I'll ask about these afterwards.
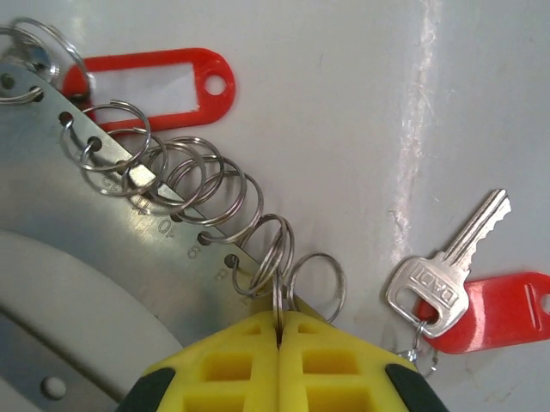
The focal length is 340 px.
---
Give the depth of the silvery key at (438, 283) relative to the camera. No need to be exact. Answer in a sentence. It's 0.11 meters away.
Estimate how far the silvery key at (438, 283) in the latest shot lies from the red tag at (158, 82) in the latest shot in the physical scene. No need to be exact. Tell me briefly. About 0.11 meters.
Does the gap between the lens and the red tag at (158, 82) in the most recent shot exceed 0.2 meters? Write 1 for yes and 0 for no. 0
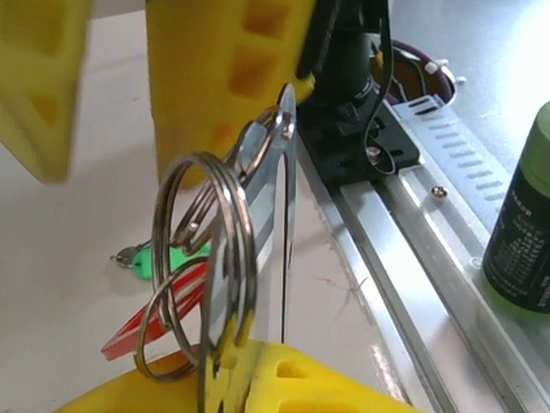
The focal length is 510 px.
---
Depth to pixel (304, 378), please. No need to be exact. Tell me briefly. Roughly 0.08 meters from the viewpoint.
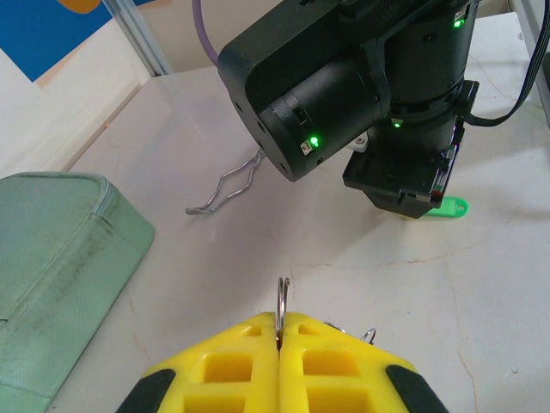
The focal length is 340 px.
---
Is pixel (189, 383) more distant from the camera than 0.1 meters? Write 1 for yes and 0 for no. 0
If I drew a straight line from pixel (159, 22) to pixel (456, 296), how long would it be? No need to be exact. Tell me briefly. Around 0.80 meters.
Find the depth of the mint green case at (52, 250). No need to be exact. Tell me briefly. About 0.32 meters.
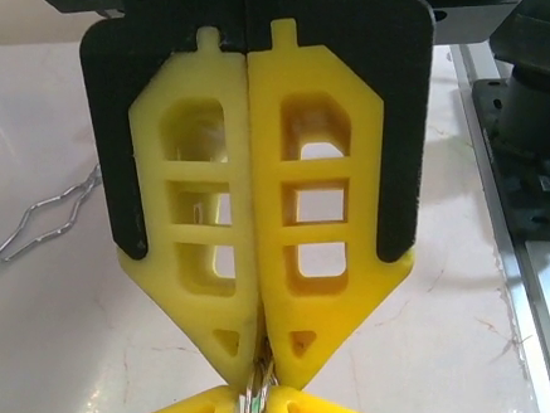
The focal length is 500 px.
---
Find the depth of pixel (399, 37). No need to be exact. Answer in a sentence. It's 0.07 meters away.
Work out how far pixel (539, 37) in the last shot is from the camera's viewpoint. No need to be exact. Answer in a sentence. Its depth is about 0.32 meters.
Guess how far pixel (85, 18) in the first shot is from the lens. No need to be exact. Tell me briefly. 0.10 meters from the camera.
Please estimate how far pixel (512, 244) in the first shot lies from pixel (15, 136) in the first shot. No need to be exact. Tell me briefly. Just about 0.16 meters.
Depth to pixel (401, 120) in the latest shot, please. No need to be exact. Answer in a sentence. The depth is 0.07 meters.
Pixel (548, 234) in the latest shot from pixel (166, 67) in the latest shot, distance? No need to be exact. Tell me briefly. About 0.33 meters, straight-line.
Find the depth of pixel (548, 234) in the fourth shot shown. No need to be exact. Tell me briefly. About 0.34 meters from the camera.
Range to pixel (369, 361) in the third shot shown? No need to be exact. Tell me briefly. Depth: 0.07 meters.
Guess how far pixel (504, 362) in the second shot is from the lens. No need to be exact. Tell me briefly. About 0.26 meters from the camera.
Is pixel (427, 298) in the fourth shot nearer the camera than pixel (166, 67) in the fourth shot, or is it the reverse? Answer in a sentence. Pretty sure it's pixel (166, 67) in the fourth shot.
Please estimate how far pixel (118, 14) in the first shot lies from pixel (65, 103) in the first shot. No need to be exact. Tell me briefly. ~0.03 meters
